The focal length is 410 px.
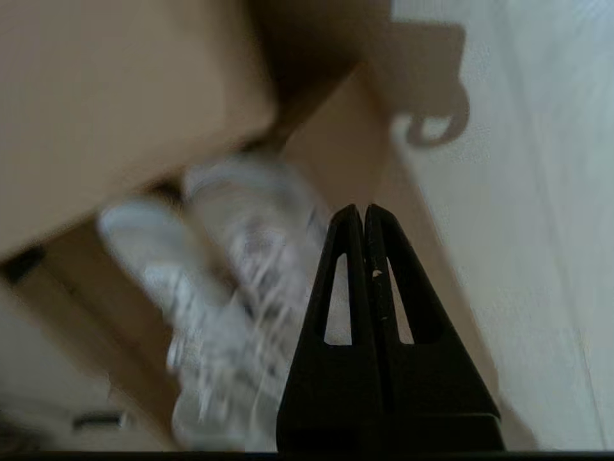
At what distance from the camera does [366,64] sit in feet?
0.798

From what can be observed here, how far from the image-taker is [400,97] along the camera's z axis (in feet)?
0.811

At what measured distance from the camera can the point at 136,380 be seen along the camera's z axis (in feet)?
1.441

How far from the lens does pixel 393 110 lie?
10.00 inches

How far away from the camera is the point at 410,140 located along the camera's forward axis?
26.1 centimetres

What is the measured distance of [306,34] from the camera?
246 millimetres

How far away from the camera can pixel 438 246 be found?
30.9cm

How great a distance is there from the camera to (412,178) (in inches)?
10.94
